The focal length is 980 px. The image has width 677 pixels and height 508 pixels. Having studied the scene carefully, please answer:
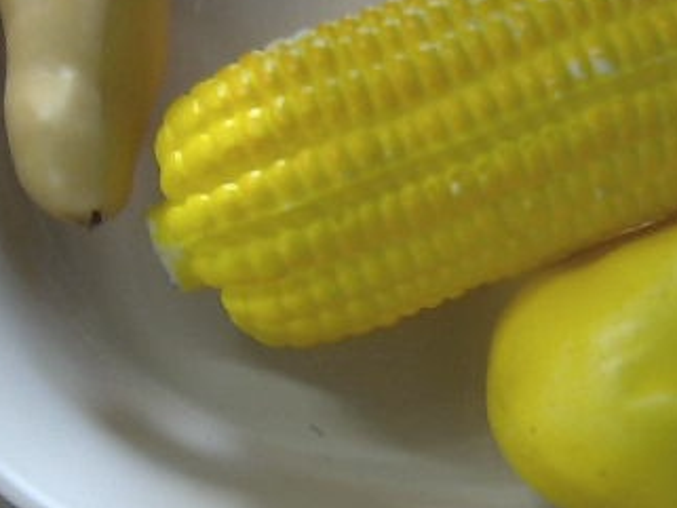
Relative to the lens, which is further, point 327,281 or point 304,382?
point 304,382

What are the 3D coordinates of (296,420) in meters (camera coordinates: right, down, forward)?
(-0.008, 0.033, 0.192)

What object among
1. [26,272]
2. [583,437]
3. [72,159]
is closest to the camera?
[583,437]

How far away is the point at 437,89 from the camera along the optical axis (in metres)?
0.150

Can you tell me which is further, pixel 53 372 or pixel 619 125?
pixel 53 372

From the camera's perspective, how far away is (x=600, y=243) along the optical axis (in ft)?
0.521

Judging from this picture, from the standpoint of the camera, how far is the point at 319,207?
0.501 ft

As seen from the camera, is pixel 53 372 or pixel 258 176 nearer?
pixel 258 176

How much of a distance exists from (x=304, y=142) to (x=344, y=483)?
0.231 ft

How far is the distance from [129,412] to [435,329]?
2.36 inches

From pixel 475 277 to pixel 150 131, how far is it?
2.97 inches

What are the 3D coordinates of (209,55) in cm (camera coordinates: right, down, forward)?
(-2.5, -3.9, 20.5)

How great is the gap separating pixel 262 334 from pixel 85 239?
5.3 cm

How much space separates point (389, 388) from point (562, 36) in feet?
0.255

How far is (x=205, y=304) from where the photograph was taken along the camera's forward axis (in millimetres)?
196

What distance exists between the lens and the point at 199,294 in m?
0.197

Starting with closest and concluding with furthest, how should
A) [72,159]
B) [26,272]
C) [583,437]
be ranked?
[583,437]
[72,159]
[26,272]

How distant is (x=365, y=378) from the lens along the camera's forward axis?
0.193m

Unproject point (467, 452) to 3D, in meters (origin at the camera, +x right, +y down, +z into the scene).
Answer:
(0.025, 0.039, 0.189)

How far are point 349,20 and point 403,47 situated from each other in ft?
0.037

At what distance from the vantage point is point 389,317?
16.2 centimetres

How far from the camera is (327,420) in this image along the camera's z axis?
0.631 feet

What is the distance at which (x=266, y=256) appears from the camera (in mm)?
155
